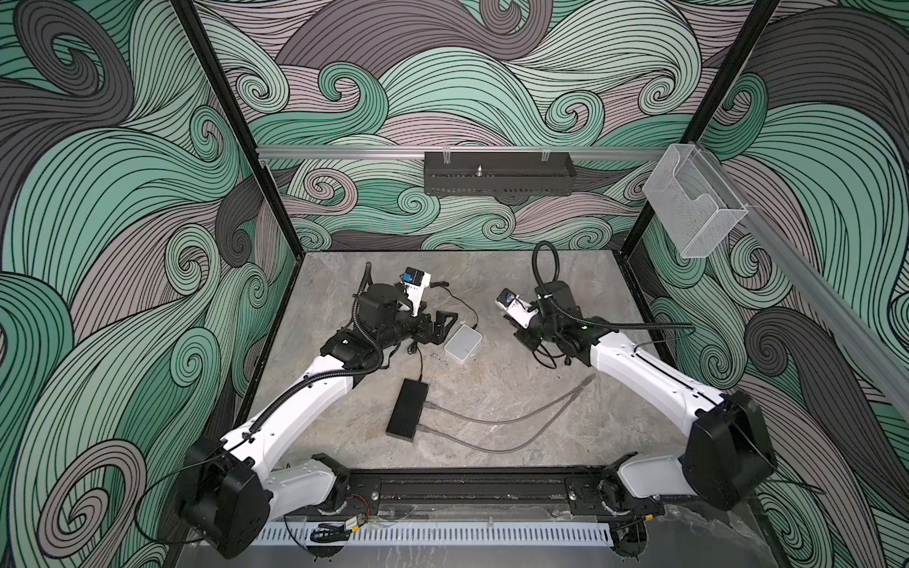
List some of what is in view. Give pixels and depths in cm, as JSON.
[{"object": "black power adapter with cable", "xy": [412, 349], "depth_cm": 98.5}]
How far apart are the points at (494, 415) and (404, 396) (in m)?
0.233
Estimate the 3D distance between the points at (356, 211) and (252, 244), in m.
0.334
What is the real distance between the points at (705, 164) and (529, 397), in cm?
74.2
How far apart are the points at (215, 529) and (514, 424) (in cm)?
63.6
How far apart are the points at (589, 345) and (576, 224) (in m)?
0.734
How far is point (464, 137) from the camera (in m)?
0.970
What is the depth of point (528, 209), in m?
1.172
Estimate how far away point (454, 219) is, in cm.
118.2
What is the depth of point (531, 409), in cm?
88.2
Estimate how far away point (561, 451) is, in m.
0.817
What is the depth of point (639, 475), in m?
0.597
